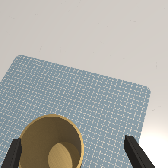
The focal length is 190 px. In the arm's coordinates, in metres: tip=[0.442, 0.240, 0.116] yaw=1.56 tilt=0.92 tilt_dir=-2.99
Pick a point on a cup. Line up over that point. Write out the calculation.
Cup: pixel (51, 151)
Where the gripper would land, going straight down: (90, 166)
Gap right in the image ≈ -0.062 m
Gap up in the image ≈ 0.025 m
Image right, in the arm's axes = (cos(yaw), sin(yaw)) = (cos(1.56), sin(1.56)) = (0.011, 1.000)
Image up, in the arm's axes = (-sin(yaw), cos(yaw)) = (-1.000, 0.011)
Move = gap right × image right + gap up × image up = -0.062 × (0.011, 1.000) + 0.025 × (-1.000, 0.011) = (-0.026, -0.062) m
New position = tip + move = (0.442, 0.240) + (-0.026, -0.062) = (0.416, 0.178) m
Length of the move = √((-0.026)² + (-0.062)²) = 0.067 m
Already lined up (within 0.02 m)? 0.067 ≥ 0.02, so no
